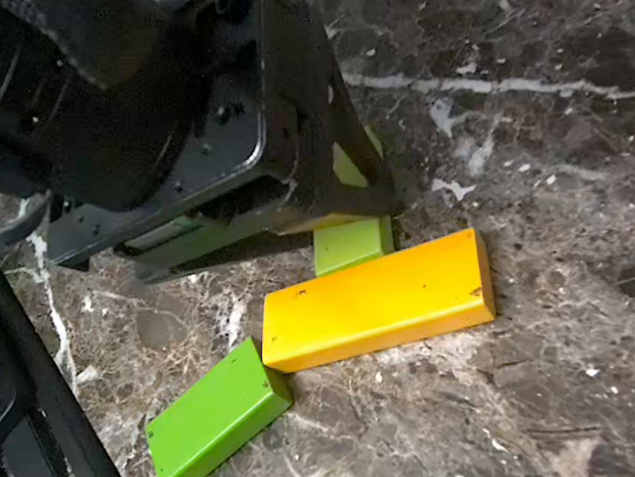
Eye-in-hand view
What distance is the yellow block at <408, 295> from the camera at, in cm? About 22.1cm.
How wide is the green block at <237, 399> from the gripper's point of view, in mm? About 32mm, judging by the image.
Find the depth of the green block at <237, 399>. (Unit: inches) Roughly 9.5in.
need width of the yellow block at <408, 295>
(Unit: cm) Close to 3.1cm.
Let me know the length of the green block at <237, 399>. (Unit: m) close to 0.061m
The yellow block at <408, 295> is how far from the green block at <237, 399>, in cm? Looks like 7.8cm.
